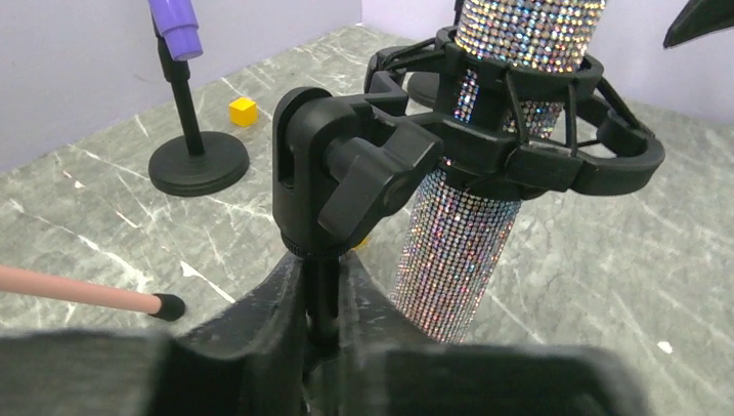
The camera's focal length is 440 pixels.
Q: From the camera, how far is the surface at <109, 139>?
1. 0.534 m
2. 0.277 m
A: 1.
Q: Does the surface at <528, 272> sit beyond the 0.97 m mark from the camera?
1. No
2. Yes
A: 1.
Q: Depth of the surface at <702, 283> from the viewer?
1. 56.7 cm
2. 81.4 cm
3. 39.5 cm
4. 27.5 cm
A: 3.
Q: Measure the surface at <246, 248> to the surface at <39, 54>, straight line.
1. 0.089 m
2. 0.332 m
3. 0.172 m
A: 2.
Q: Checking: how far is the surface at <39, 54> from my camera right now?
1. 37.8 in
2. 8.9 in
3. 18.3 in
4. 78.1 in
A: 3.
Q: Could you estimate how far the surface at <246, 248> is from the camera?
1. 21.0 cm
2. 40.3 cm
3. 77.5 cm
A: 2.
